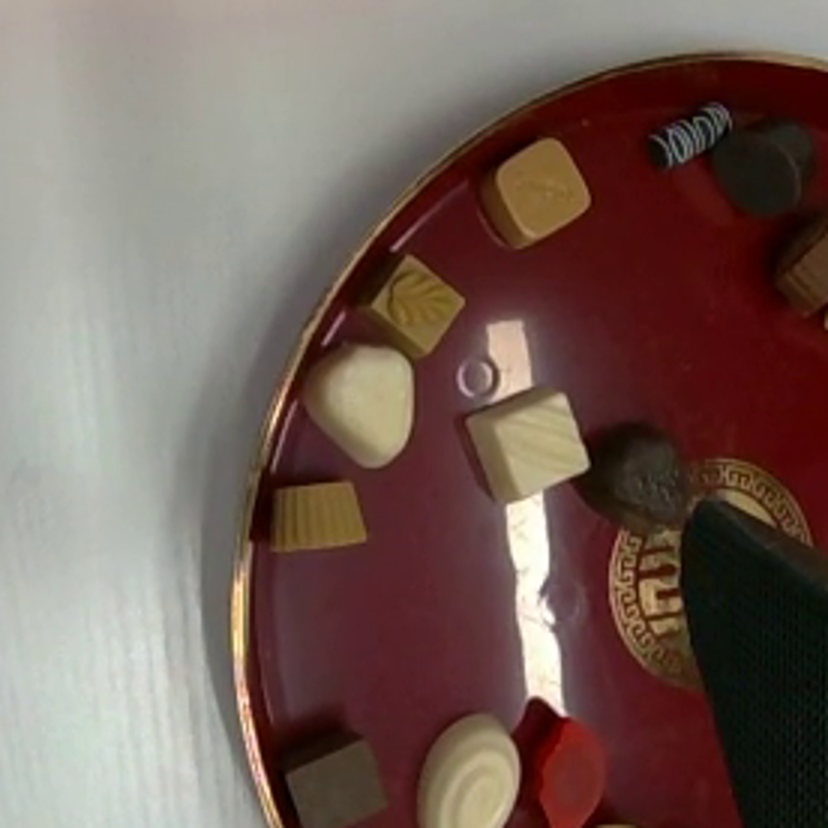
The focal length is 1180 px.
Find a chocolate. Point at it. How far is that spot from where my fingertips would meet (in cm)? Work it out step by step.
Where the fingertips would meet: pixel (321, 532), depth ≈ 14.9 cm
Chocolate: pixel (634, 484), depth ≈ 33.2 cm
Ahead = object depth - fingertip depth = 33.2 - 14.9 = 18.3 cm
Right of the fingertips ≈ 8.4 cm
Down from the fingertips ≈ 0.9 cm
Distance = √(ahead² + right² + down²) = √(18.3² + 8.4² + 0.9²) = 20.2 cm
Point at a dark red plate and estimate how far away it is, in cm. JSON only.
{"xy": [475, 604], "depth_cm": 33.2}
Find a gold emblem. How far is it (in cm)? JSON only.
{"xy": [649, 607], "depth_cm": 34.7}
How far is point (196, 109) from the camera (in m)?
0.313
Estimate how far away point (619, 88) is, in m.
0.325
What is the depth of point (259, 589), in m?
0.310
